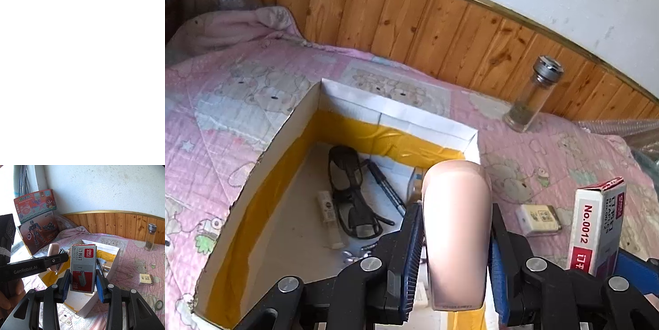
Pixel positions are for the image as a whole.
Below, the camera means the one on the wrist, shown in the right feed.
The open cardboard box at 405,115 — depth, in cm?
~35.3cm
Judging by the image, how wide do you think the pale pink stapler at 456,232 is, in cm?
~2.3cm
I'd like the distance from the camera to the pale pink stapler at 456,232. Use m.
~0.088m
